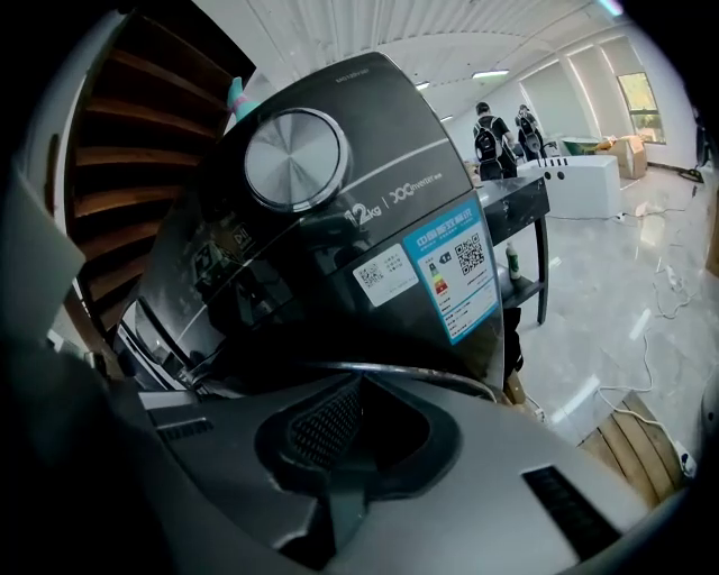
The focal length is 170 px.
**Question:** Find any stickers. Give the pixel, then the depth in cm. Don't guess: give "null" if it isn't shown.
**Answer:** [455, 264], 12.1cm

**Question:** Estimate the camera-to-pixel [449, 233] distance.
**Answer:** In this image, the depth of pixel [449, 233] is roughly 11.1cm.

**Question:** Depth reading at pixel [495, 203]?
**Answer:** The distance between the lens and pixel [495, 203] is 44.0cm.

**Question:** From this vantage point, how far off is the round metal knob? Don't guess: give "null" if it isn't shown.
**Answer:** Along the camera's viewing axis, the round metal knob is 7.6cm out.

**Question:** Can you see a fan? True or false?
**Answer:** False

